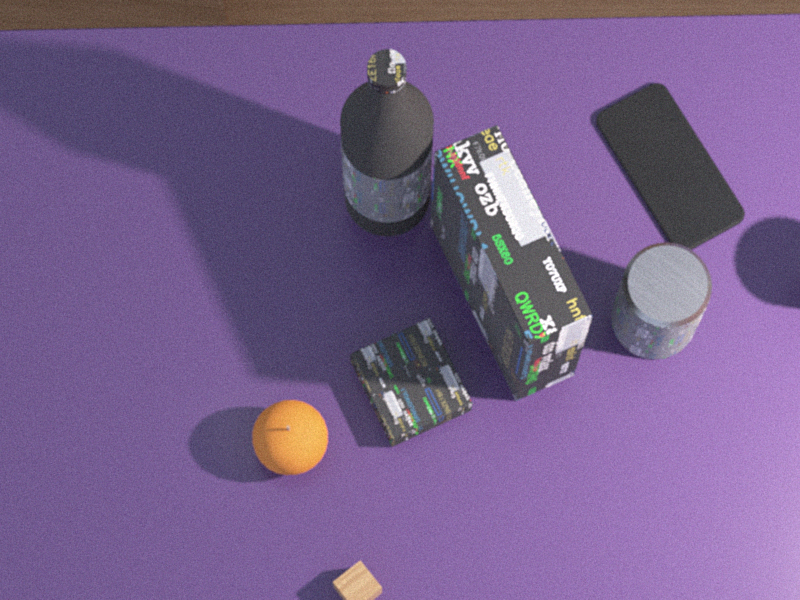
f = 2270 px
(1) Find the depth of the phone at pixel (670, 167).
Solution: Its depth is about 2.02 metres.
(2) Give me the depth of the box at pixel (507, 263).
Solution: The box at pixel (507, 263) sits about 1.80 metres away.
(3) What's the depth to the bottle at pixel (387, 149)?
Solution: 1.81 metres or so.
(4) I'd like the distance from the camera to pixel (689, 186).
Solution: Roughly 2.01 metres.
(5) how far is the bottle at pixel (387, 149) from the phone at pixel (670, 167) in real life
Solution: Straight line: 0.32 metres.
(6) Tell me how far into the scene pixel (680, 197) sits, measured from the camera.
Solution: Roughly 2.01 metres.
